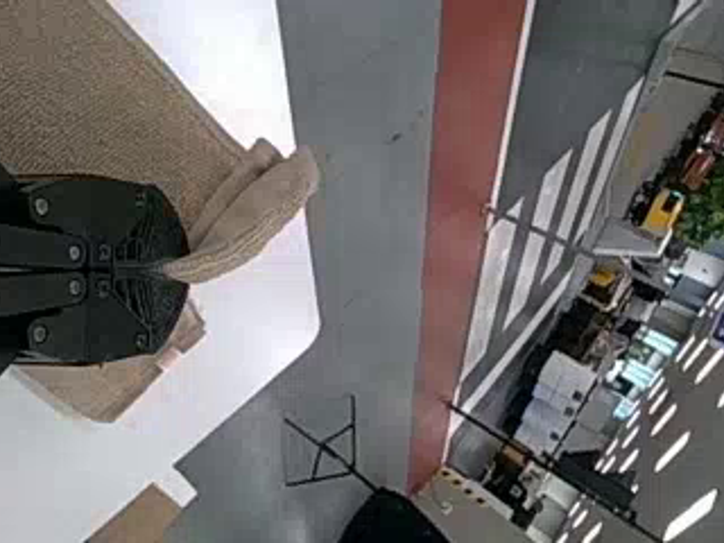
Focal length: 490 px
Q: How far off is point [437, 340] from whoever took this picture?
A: I'd say 4.15m.
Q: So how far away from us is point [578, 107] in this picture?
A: I'd say 4.25m.
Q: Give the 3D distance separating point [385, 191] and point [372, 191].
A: Just about 0.12m.
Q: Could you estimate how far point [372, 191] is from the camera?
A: Close to 2.37m.
